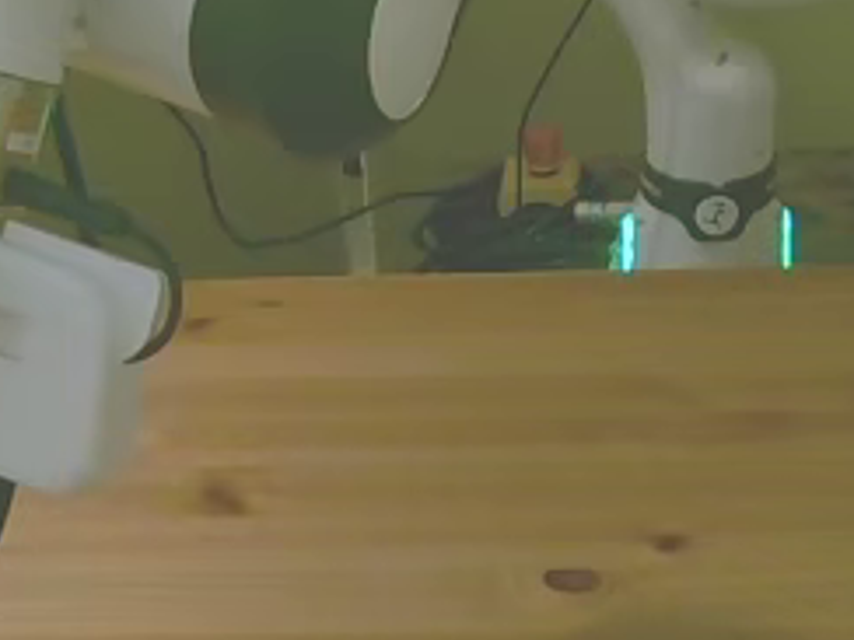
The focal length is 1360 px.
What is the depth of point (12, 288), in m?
0.429
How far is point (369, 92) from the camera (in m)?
0.458
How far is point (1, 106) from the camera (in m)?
0.425
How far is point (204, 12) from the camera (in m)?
0.452
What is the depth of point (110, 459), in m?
0.448
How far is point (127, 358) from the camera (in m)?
0.441
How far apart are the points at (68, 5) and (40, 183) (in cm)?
6.0
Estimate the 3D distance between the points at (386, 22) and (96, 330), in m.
0.138
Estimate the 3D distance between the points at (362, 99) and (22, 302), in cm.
12.9
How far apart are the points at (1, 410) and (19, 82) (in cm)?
10.4
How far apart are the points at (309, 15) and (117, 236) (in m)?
0.094
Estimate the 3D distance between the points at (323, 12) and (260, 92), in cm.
3.5
